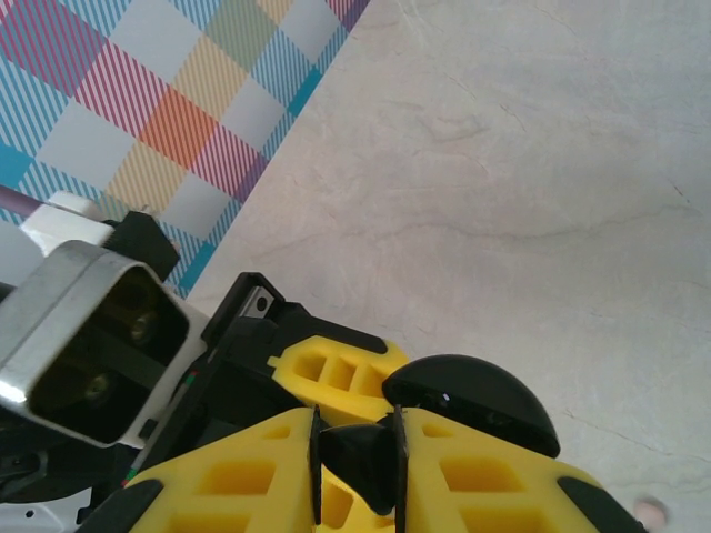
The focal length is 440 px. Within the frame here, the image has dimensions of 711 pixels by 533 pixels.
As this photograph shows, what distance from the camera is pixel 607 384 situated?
12.57 inches

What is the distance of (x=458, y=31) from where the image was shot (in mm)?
545

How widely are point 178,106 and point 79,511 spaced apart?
50.7 centimetres

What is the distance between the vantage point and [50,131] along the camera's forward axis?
536 millimetres

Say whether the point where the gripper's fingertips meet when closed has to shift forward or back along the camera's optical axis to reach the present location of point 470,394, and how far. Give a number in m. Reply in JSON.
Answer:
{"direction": "forward", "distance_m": 0.017}

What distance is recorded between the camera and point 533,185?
1.346ft

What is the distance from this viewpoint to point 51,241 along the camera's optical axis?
0.13 m

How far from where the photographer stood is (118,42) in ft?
1.79

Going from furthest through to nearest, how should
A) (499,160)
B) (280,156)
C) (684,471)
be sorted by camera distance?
(280,156) > (499,160) > (684,471)

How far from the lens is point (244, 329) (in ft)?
0.51

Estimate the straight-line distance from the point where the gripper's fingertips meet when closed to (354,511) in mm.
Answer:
40

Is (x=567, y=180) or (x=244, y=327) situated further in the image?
(x=567, y=180)

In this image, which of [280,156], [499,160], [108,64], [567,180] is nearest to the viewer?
[567,180]

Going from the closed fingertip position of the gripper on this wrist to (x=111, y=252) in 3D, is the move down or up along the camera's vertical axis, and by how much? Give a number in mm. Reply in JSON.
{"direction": "up", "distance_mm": 39}

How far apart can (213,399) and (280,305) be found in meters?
0.05

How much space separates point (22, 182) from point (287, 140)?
1.151 ft

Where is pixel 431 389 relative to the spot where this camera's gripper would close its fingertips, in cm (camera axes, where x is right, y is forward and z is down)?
(2.0, 2.0, -0.4)

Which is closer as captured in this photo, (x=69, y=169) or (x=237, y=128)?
(x=69, y=169)

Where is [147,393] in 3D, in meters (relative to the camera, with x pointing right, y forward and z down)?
(-0.059, 0.127, 0.037)

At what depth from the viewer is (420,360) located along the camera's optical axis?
0.12 metres

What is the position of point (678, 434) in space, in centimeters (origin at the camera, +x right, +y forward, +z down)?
(21.7, 28.6, 11.0)

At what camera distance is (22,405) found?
0.299 feet

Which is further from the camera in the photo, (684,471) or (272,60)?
(272,60)

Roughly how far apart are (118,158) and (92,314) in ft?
1.92

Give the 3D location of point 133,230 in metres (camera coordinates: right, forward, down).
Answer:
(-0.062, 0.124, -0.011)

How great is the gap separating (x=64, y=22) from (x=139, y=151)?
16.6 cm

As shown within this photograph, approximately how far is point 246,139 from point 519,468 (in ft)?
2.35
